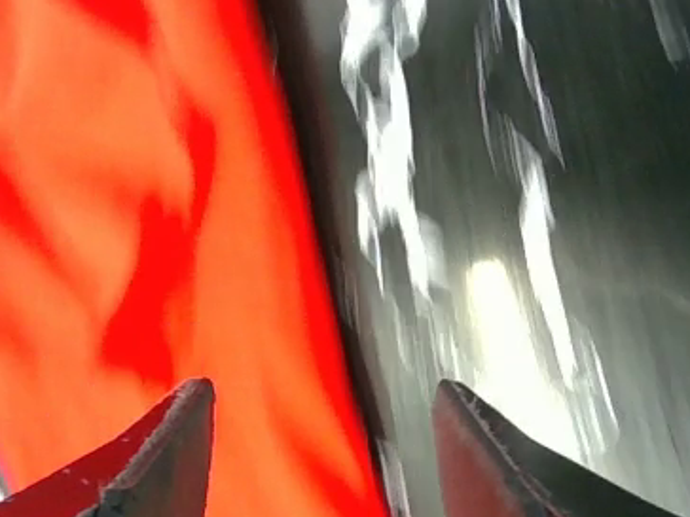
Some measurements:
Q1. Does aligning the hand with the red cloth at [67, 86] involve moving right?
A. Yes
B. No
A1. B

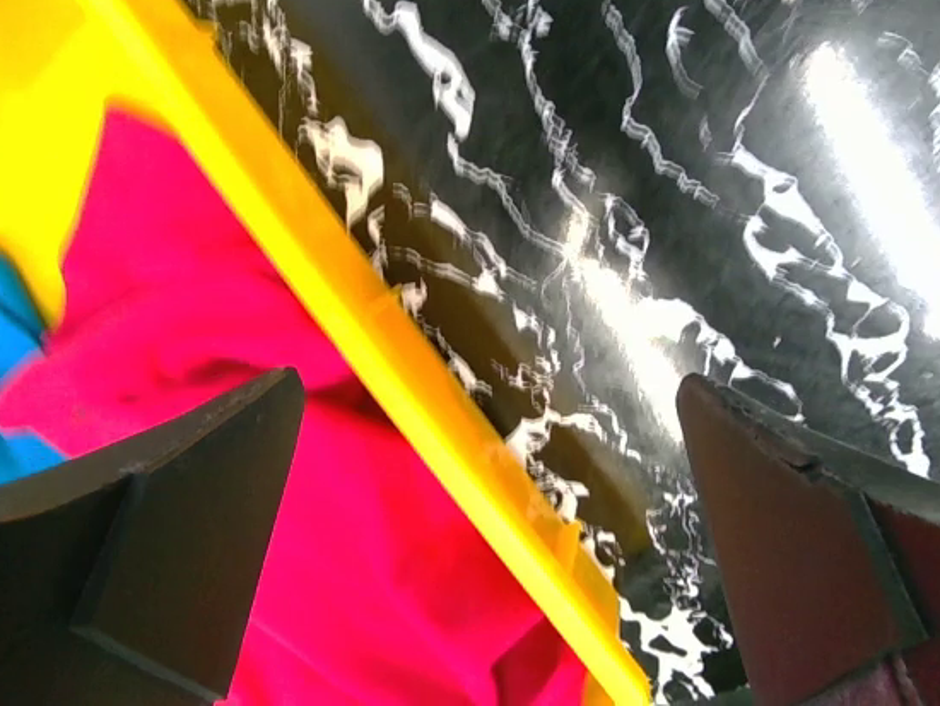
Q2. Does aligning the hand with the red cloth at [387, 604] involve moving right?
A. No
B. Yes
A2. A

